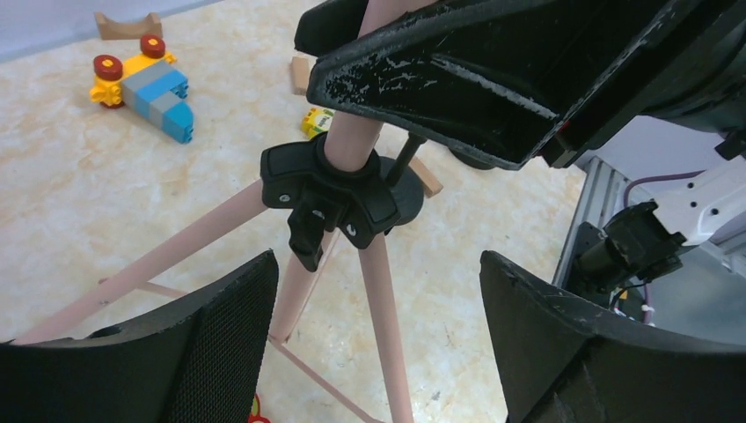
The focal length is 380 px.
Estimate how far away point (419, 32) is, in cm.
10.1
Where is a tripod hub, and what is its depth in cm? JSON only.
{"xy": [339, 189], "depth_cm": 15.2}
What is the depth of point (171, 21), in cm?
58.3
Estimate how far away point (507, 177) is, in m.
0.642
